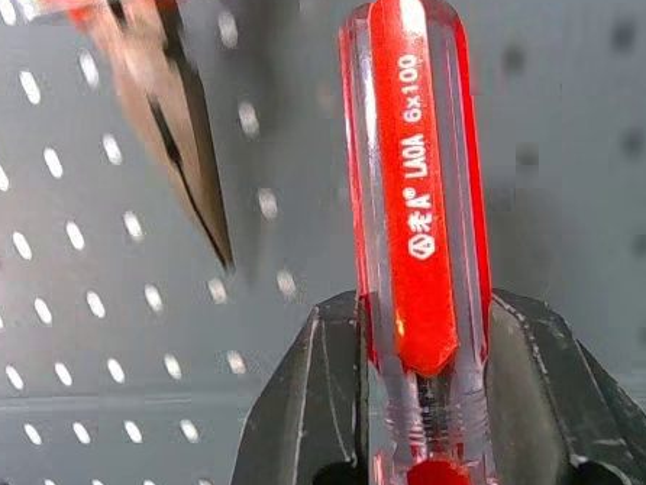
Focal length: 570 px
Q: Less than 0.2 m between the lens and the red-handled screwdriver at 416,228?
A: yes
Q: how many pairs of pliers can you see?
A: just one
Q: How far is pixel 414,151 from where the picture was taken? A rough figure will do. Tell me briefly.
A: The depth of pixel 414,151 is 0.10 m.
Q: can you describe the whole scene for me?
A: two dark gripper fingers are closed around a clear and red screwdriver handle with white lettering on it. behind it is a grey board dotted with rows of holes that look white on the left. a blurry pair of pliers points downward at the upper left.
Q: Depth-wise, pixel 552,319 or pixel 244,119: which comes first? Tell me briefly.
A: Weighing pixel 552,319 against pixel 244,119 for camera distance, the nearer is pixel 552,319.
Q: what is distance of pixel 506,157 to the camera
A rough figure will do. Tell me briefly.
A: In camera coordinates, pixel 506,157 has a depth of 0.16 m.
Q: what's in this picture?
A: a gripper is holding a screwdriver with a clear and red handle in front of a grey pegboard, with some pliers off to the upper left.
